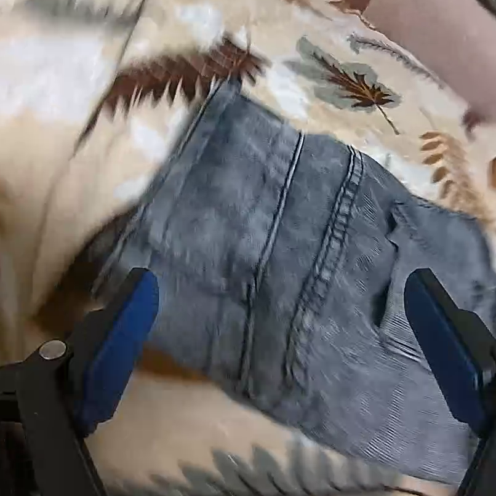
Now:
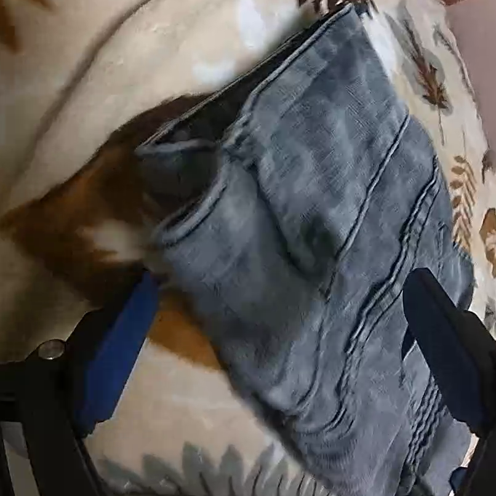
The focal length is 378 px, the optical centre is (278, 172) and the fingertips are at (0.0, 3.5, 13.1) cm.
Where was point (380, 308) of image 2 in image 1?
[317, 296]
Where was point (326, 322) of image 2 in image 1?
[256, 320]
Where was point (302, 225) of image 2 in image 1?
[217, 262]
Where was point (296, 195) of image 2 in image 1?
[204, 243]
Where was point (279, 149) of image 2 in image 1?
[177, 221]
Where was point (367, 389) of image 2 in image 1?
[344, 363]
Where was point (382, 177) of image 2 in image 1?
[288, 197]
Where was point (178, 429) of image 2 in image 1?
[200, 437]
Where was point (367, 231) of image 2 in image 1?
[282, 243]
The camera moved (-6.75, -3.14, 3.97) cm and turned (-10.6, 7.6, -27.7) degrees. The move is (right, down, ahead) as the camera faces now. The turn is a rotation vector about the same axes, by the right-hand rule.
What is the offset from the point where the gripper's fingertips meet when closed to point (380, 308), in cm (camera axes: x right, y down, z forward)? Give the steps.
In image 1: (317, 296)
Lens distortion: noticeable, but triangulation still works here
With the camera's turn undone = (317, 296) rotated by (10.6, -7.6, 27.7) degrees = (224, 217)
Disparity in x = 224 − 380 = -156 px
Pixels from centre = 224 − 278 = -54 px
Depth = (focal length × move right − pixels from centre × move ahead) / disparity = (378 × (-6.75) − (-54) × 3.97) / (-156) = (-2551.5 − (-214.38)) / (-156) = -2337.12 / (-156) = 15.0 cm
Right of the camera ≈ 4.3 cm
Down from the camera ≈ 5.8 cm
From the fingertips = (right, down, depth) − fingertips = (4.3, 5.8, 15.0) − (0.0, 3.5, 13.1) = (4.3, 2.3, 1.9) cm
Would closing now pinch that exact spot? no
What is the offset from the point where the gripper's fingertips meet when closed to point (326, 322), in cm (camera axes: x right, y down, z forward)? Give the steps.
In image 1: (256, 320)
Lens distortion: small
With the camera's turn undone = (256, 320) rotated by (10.6, -7.6, 27.7) degrees = (160, 211)
Disparity in x = 160 − 326 = -166 px
Pixels from centre = 160 − 278 = -118 px
Depth = (focal length × move right − pixels from centre × move ahead) / disparity = (378 × (-6.75) − (-118) × 3.97) / (-166) = (-2551.5 − (-468.46)) / (-166) = -2083.04 / (-166) = 12.5 cm
Right of the camera ≈ 1.7 cm
Down from the camera ≈ 5.3 cm
From the fingertips = (right, down, depth) − fingertips = (1.7, 5.3, 12.5) − (0.0, 3.5, 13.1) = (1.7, 1.8, -0.6) cm
Would closing now pinch that exact spot? maybe
